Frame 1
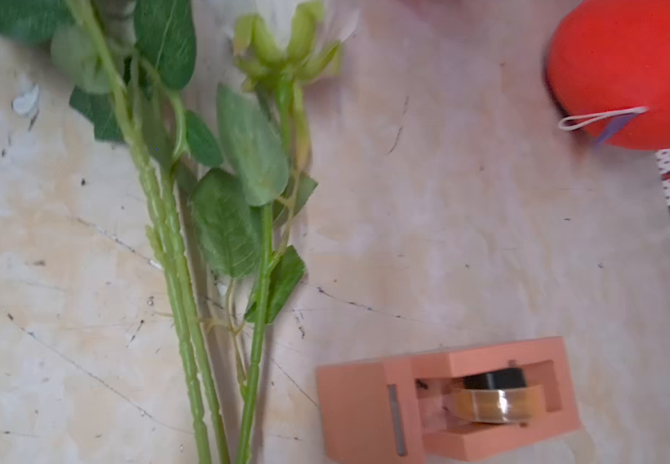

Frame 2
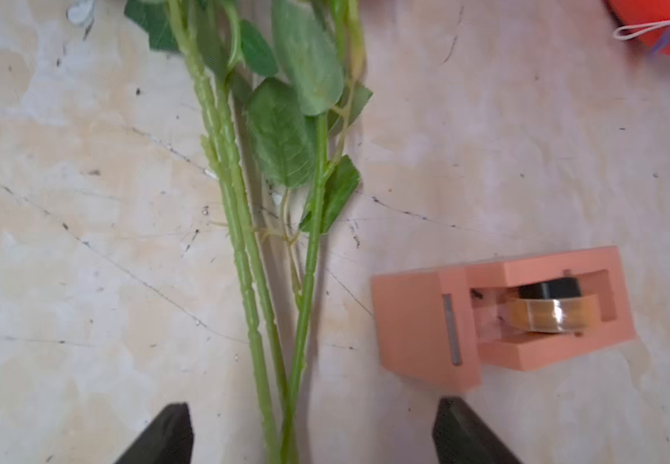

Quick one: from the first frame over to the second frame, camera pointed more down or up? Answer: down
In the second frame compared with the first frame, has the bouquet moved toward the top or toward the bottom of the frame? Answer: toward the top
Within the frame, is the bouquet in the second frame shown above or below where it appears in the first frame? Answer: above
